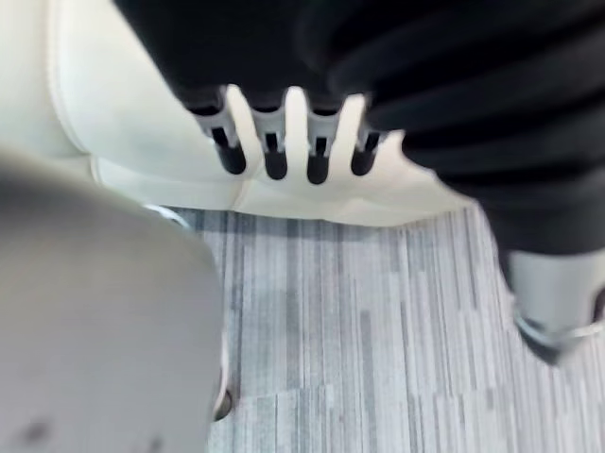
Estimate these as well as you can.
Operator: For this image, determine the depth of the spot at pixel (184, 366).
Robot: 13.9 cm.
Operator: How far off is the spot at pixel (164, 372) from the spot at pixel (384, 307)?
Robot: 67.2 cm.
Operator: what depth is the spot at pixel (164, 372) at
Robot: 12.6 cm.
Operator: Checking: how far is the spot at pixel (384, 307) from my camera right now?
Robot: 73.4 cm.
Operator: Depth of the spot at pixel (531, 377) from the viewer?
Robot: 89.1 cm.
